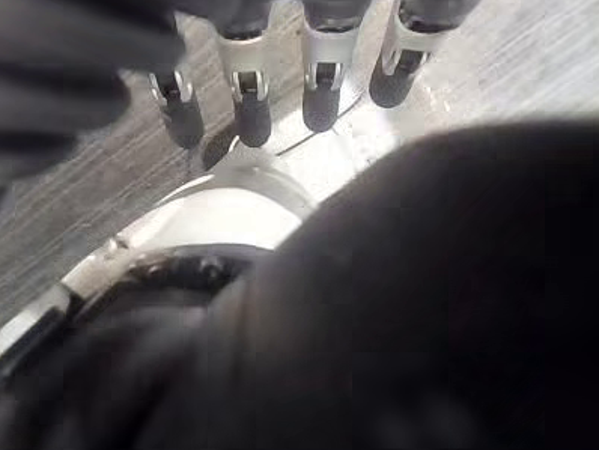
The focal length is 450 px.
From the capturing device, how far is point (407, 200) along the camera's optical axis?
3.33 inches

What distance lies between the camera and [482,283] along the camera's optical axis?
69 millimetres

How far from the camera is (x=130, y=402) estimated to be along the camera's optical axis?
7.5 cm

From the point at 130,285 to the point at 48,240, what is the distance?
24.82 inches

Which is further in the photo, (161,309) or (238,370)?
(161,309)

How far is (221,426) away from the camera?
68 millimetres

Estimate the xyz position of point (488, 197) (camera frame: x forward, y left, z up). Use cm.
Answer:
(7.8, -3.0, 0.4)

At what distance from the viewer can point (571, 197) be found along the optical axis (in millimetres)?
73

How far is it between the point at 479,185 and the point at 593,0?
2.336 ft

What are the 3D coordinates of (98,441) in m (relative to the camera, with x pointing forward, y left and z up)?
(0.070, 0.033, -0.036)

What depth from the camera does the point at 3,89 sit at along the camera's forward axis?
50 mm

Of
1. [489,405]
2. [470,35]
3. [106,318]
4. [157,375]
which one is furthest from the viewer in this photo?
[470,35]

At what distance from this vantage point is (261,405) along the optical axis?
68mm

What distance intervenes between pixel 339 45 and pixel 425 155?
65 millimetres

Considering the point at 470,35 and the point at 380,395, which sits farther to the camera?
the point at 470,35

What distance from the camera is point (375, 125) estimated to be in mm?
653

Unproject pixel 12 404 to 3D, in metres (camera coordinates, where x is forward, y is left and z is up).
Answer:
(0.078, 0.053, -0.033)

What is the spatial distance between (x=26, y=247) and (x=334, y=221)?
718 millimetres

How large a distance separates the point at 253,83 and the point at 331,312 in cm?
11.5

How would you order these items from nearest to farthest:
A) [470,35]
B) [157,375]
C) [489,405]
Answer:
[489,405], [157,375], [470,35]

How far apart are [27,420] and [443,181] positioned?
3.32 inches

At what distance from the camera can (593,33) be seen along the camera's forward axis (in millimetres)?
650
